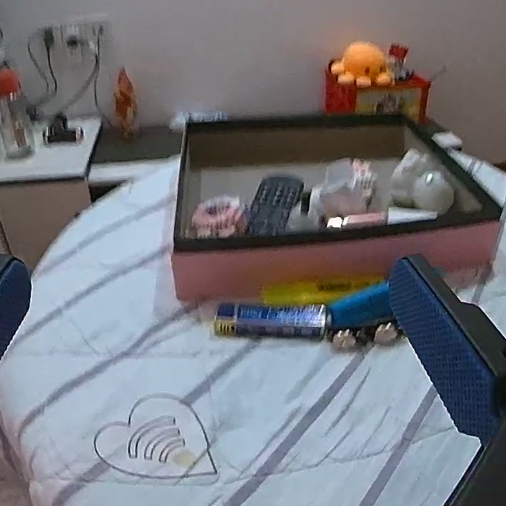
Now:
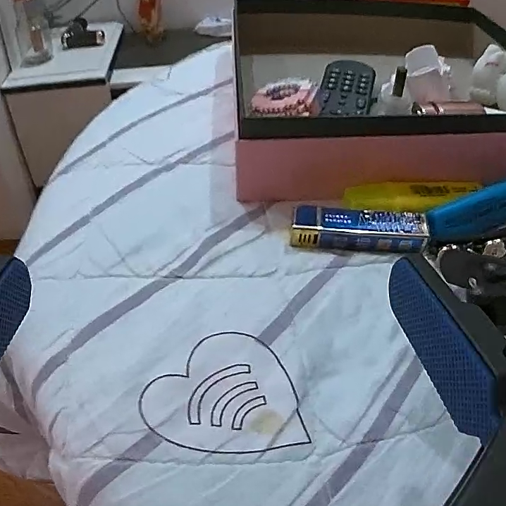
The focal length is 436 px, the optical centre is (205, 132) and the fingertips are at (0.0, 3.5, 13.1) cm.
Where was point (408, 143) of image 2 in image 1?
[317, 250]
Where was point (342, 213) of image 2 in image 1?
[255, 308]
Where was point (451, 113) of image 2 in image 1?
[354, 225]
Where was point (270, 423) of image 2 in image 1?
[186, 459]
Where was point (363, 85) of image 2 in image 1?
[290, 197]
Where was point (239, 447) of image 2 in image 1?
[163, 473]
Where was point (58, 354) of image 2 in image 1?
[36, 408]
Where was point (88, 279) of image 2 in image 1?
[60, 355]
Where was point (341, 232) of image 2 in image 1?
[253, 323]
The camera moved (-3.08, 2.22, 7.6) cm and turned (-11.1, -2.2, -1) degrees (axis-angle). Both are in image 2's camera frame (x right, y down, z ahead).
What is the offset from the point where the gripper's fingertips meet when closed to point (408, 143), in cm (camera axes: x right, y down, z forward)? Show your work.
In image 1: (317, 250)
Lens distortion: too large to triangulate
Estimated depth ≈ 23.7 cm
Right of the camera ≈ 12.0 cm
Down from the camera ≈ 0.7 cm
Offset = (right, down, depth) - fingertips = (12.0, 0.7, 23.7) - (0.0, 3.5, 13.1) = (12.0, -2.8, 10.6) cm
Would closing now pinch that exact spot? no
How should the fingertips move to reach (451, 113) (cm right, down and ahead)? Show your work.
In image 1: (354, 225)
Lens distortion: too large to triangulate
Estimated depth ≈ 24.8 cm
Right of the camera ≈ 15.8 cm
Down from the camera ≈ -1.2 cm
Offset = (right, down, depth) - fingertips = (15.8, -1.2, 24.8) - (0.0, 3.5, 13.1) = (15.8, -4.7, 11.7) cm
Would closing now pinch that exact spot? no
